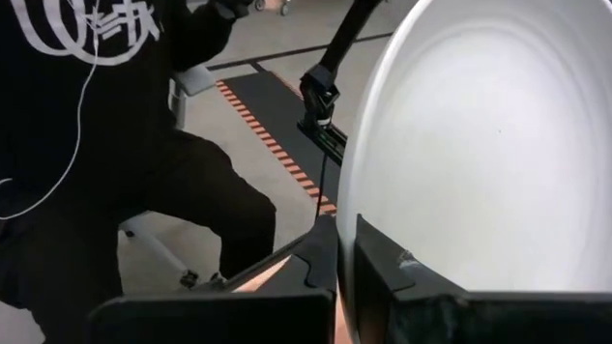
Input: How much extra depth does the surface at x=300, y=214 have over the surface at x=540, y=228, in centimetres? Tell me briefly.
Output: Just about 133.5 centimetres.
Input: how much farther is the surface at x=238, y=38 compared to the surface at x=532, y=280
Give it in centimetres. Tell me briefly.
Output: Roughly 255.7 centimetres.
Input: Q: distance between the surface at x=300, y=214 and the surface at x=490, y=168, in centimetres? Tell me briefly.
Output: Approximately 136.9 centimetres.
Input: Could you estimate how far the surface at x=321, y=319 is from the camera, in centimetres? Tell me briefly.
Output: The surface at x=321, y=319 sits about 3.4 centimetres away.
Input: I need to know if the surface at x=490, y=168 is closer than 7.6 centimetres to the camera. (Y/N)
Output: N
